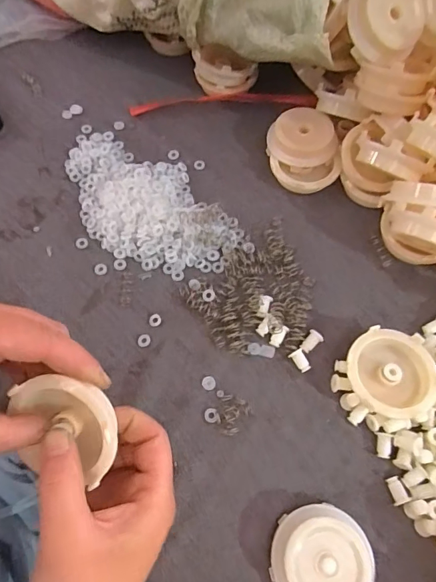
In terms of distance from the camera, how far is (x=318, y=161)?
1.197 ft

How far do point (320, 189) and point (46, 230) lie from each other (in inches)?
8.98

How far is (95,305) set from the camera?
325 millimetres

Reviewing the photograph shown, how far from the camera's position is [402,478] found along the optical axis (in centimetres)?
28.0

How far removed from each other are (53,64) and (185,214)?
0.224m

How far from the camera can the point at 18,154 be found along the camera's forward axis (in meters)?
0.378

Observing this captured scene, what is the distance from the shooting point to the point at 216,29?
339 mm

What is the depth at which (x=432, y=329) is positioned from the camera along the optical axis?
1.045 ft

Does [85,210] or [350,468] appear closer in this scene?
[350,468]

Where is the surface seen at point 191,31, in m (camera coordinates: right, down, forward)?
(-0.021, -0.207, 0.345)

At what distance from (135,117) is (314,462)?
1.071 feet

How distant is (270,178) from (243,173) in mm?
24

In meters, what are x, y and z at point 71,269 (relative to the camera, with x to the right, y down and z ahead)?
(-0.114, -0.017, 0.336)

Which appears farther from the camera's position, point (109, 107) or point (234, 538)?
point (109, 107)

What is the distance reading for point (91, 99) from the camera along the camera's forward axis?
15.95 inches

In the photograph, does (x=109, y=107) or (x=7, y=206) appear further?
(x=109, y=107)

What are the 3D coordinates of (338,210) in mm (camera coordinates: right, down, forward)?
(101, -68, 368)

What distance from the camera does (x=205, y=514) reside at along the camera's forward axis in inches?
10.57

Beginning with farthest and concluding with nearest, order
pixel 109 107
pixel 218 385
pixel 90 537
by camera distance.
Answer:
1. pixel 109 107
2. pixel 218 385
3. pixel 90 537

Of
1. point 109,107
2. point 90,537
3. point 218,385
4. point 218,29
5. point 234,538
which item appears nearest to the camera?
point 90,537

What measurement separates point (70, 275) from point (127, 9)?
23.8cm

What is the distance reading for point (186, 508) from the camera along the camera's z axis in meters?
0.269

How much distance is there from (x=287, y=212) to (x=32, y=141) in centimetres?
23.6
